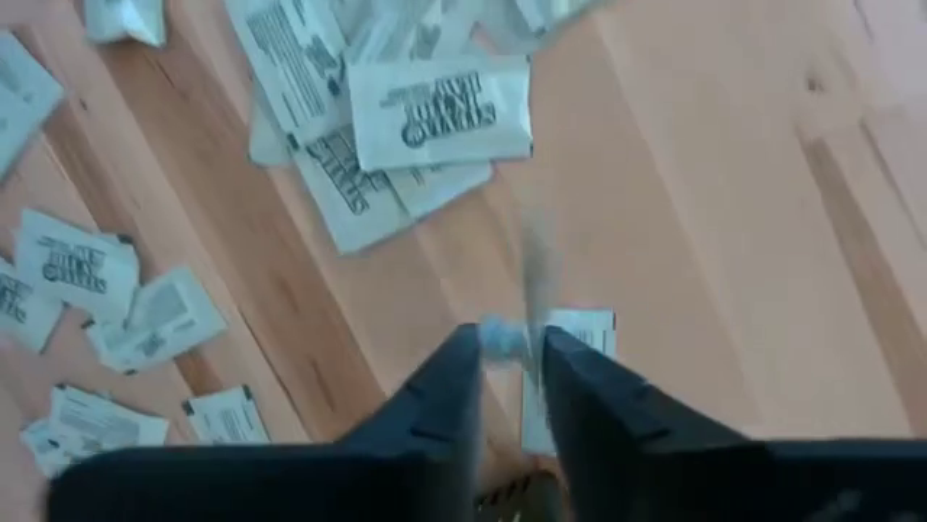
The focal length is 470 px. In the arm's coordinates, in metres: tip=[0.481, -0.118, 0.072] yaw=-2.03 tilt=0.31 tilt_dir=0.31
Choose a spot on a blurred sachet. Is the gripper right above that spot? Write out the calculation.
Blurred sachet: at (539, 276)
Going straight down, the gripper lands at: (542, 285)
Gap right in the picture: about -0.002 m
Gap up in the picture: about 0.004 m
Picture right, in the arm's axes = (cos(yaw), sin(yaw)) = (cos(-2.03), sin(-2.03)) = (-0.443, -0.896)
Picture up, in the arm's axes = (-sin(yaw), cos(yaw)) = (0.896, -0.443)
Move = gap right * picture right + gap up * picture up = -0.002 * (-0.443, -0.896) + 0.004 * (0.896, -0.443) = (0.004, 0.000) m
Goal = tip + move = (0.481, -0.118) + (0.004, 0.000) = (0.485, -0.118) m
Length of the move = sqrt(0.004^2 + 0.000^2) = 0.004 m
Lined up (within 0.02 m)? 0.004 < 0.02, so yes
